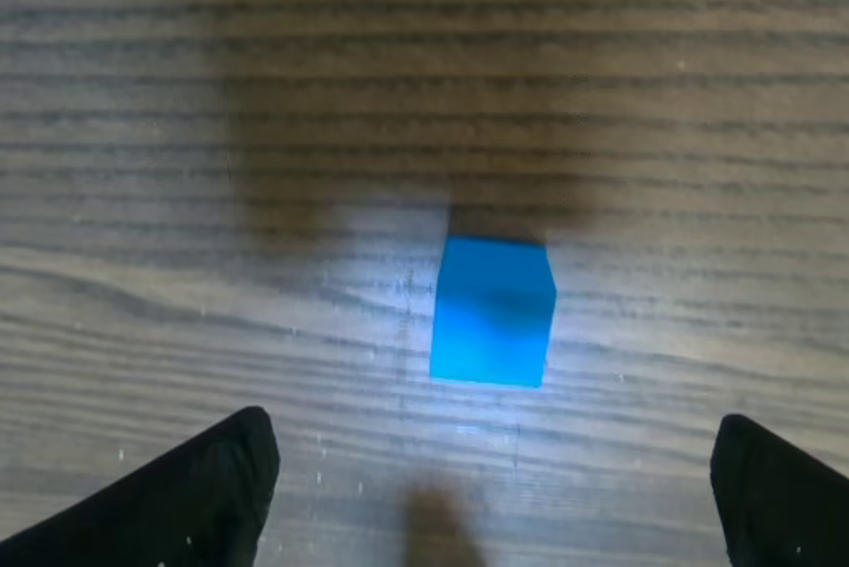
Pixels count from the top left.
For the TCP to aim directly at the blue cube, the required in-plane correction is zero millimetres right and nine millimetres up.
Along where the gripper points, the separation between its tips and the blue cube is thirty-one millimetres.
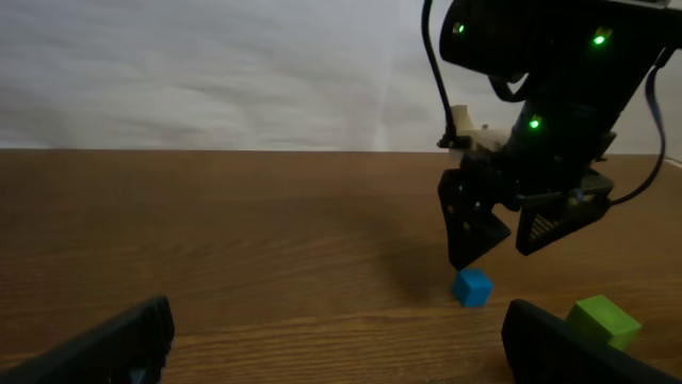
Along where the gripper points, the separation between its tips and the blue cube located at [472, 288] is one hundred ninety-seven millimetres.
